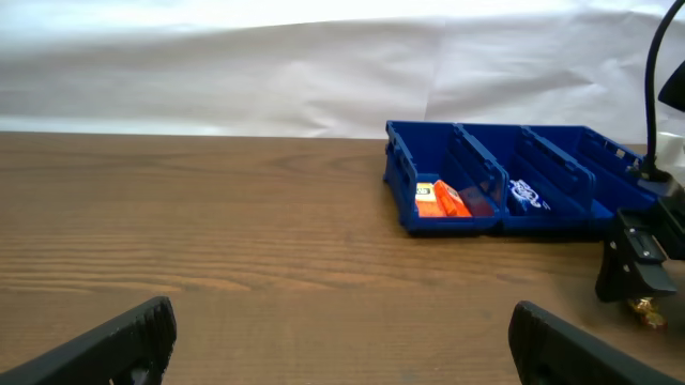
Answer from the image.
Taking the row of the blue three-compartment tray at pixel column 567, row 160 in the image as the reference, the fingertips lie below it.
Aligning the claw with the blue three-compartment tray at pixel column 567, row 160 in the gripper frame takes 25.0 cm right and 7.1 cm down.
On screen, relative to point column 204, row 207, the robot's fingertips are lower.
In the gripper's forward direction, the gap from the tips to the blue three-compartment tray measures 32.0 cm.
